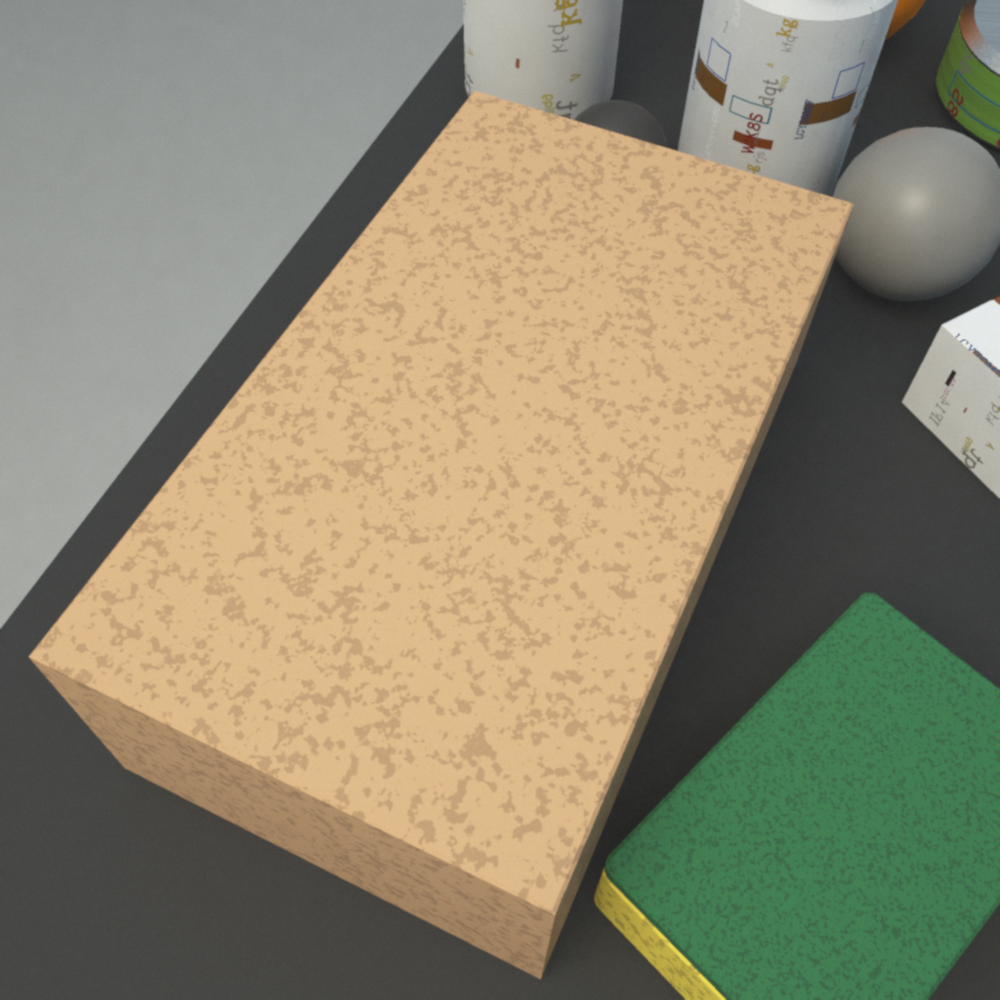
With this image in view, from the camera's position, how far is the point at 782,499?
32.6 cm

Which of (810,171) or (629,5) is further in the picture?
(629,5)

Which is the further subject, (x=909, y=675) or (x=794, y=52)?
(x=794, y=52)

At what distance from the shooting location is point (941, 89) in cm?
42.8

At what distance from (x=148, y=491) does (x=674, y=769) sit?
0.586 ft

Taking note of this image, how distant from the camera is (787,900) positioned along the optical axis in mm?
226

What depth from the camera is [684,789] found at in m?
0.24

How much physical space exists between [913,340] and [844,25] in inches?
4.19

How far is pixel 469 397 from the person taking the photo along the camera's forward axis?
0.844ft

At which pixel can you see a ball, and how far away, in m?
(919, 214), 0.329 m

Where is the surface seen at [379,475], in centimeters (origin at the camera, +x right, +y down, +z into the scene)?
(-2.8, -0.6, 24.4)

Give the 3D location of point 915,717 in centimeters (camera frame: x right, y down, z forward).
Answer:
(9.9, 5.2, 25.0)

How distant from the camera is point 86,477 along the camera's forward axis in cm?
137.8

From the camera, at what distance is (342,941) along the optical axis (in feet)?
0.83

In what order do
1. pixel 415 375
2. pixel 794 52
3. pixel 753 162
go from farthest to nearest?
pixel 753 162 > pixel 794 52 > pixel 415 375

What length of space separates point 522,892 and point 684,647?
0.12 metres

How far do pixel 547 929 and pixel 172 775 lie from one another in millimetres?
103

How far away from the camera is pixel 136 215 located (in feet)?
5.43
